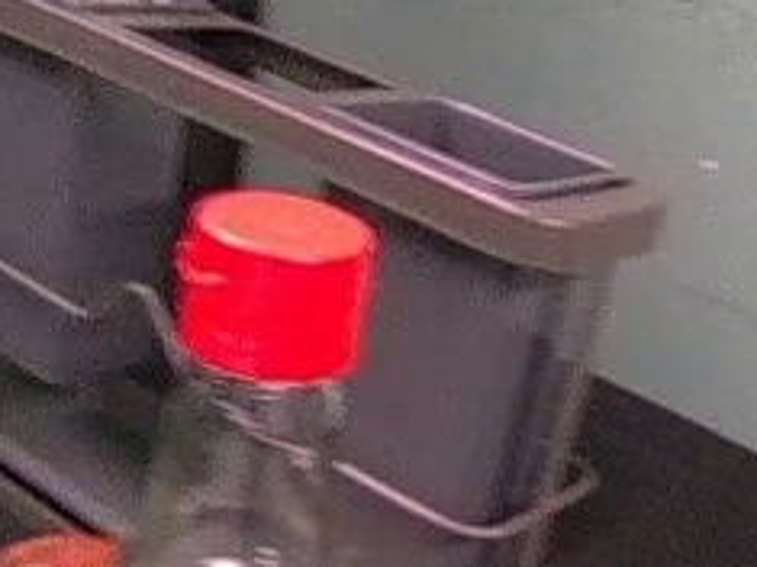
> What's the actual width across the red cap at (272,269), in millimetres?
29
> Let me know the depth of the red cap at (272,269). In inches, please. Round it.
8
